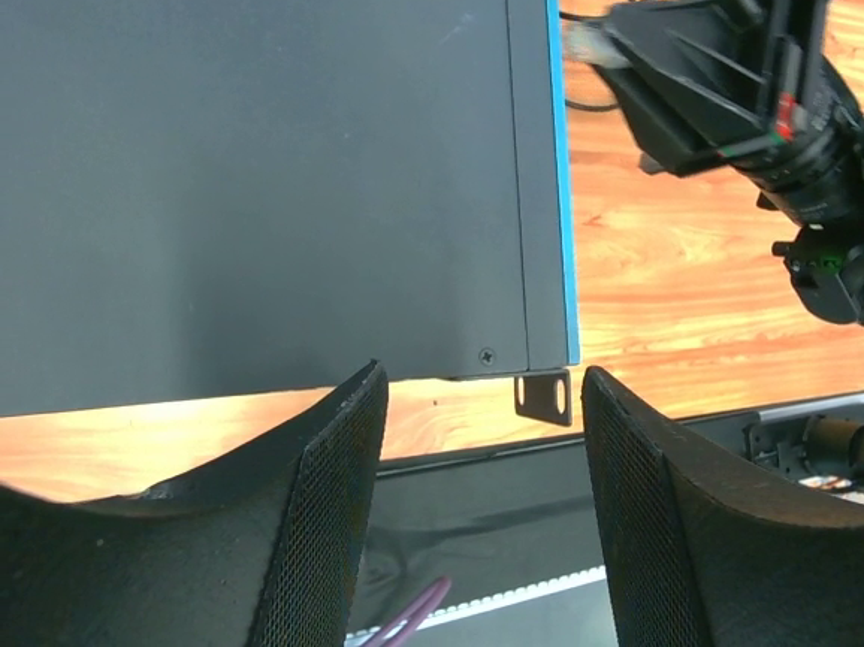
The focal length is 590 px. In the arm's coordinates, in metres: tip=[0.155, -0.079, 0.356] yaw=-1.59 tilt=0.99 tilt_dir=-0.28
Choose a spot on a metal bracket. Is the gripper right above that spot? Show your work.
Metal bracket: at (543, 393)
Where the gripper would land: (444, 366)
Error right in the image: about 0.043 m
Error up in the image: about -0.010 m
Image right, in the arm's axes = (cos(yaw), sin(yaw)) = (cos(-1.59), sin(-1.59)) = (-0.019, -1.000)
Image up, in the arm's axes = (-sin(yaw), cos(yaw)) = (1.000, -0.019)
Move = error right * image right + error up * image up = 0.043 * (-0.019, -1.000) + (-0.010) * (1.000, -0.019) = (-0.011, -0.043) m
Goal = tip + move = (0.155, -0.079) + (-0.011, -0.043) = (0.144, -0.122) m
Length of the move = sqrt((-0.011)^2 + (-0.043)^2) = 0.044 m
Lined up (within 0.02 m)? 0.044 >= 0.02, so no
